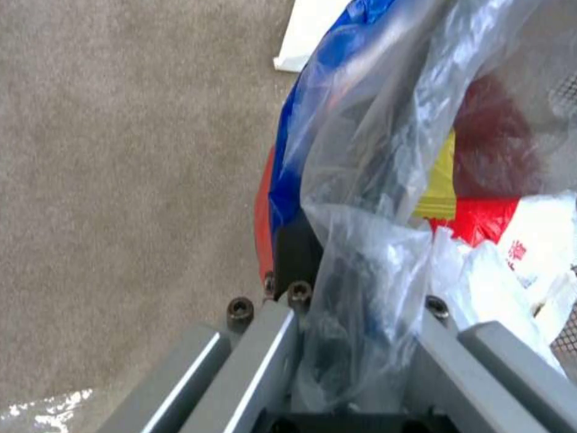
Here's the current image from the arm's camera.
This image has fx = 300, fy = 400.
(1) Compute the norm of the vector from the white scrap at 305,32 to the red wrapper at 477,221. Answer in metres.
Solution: roughly 0.351 m
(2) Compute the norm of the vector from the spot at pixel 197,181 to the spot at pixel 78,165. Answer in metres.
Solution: roughly 0.155 m
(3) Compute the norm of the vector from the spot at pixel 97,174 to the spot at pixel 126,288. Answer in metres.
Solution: roughly 0.122 m
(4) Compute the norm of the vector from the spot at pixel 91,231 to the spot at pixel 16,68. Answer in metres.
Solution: roughly 0.188 m
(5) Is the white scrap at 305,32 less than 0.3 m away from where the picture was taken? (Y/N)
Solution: N
